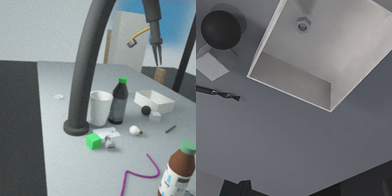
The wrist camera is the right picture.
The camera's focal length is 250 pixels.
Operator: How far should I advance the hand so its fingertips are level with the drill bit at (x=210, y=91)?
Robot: It's 23.9 centimetres.
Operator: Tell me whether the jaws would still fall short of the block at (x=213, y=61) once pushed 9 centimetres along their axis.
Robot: Yep
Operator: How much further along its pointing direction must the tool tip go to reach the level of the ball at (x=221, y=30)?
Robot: Around 15.8 centimetres forward.
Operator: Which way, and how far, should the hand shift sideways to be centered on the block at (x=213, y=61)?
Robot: Maybe 12.2 centimetres left.
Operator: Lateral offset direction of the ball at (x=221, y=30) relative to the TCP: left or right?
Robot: Left.
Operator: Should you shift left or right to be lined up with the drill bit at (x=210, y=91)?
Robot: Left, I think.
